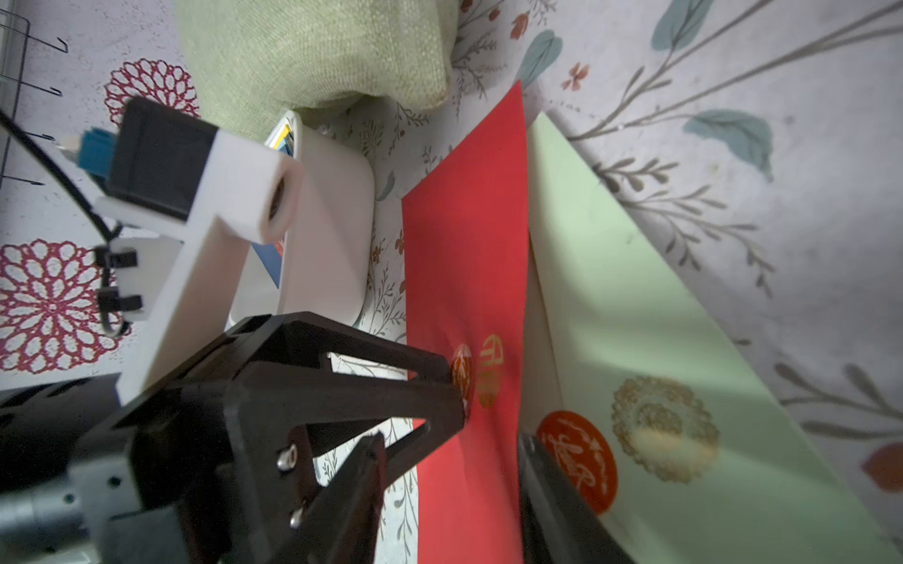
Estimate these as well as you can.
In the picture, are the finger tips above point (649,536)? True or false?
True.
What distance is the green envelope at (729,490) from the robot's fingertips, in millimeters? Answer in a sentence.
The gap from the gripper tips to the green envelope at (729,490) is around 74 mm.
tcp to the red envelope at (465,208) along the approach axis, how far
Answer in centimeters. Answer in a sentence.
Looking down the gripper's axis, the fingertips are behind the red envelope at (465,208) by 9.6 cm.
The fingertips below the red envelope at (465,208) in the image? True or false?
True.
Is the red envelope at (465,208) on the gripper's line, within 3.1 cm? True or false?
false
